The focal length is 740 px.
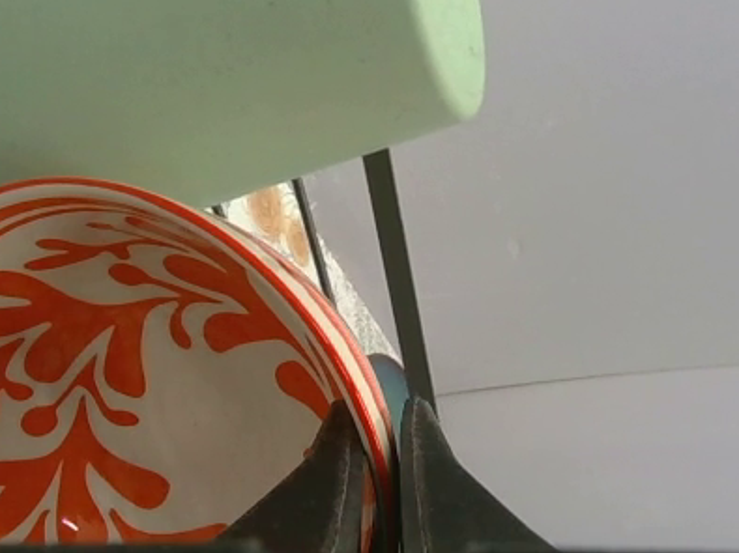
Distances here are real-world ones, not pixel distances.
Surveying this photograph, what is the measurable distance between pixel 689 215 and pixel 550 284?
0.348 feet

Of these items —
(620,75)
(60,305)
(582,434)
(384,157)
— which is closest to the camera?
(60,305)

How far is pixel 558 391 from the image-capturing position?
2.004 feet

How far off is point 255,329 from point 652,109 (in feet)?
1.006

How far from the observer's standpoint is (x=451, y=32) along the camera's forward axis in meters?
0.148

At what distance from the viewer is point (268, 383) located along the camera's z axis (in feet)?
0.556

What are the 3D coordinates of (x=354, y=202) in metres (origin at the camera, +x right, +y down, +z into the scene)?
(-0.009, -0.046, 0.471)

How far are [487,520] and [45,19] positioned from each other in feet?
0.417

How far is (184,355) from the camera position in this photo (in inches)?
6.92

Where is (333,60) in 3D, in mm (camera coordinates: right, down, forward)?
(-6, -40, 139)

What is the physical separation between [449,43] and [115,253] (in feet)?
0.268

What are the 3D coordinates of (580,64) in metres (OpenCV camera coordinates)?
(0.108, -0.108, 0.377)

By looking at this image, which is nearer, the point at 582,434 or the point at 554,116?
the point at 554,116

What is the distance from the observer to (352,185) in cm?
46.0

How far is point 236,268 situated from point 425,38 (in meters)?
0.054

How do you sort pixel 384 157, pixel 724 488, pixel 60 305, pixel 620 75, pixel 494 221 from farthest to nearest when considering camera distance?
pixel 724 488, pixel 494 221, pixel 620 75, pixel 384 157, pixel 60 305

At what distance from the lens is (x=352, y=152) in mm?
162

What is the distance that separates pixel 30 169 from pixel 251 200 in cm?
22.6

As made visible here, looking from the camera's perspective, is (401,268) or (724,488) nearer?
(401,268)

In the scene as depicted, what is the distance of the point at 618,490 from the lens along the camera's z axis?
0.543 meters

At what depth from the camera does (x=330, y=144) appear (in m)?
0.156

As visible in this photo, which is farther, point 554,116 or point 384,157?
point 554,116

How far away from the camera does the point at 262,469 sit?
0.571ft
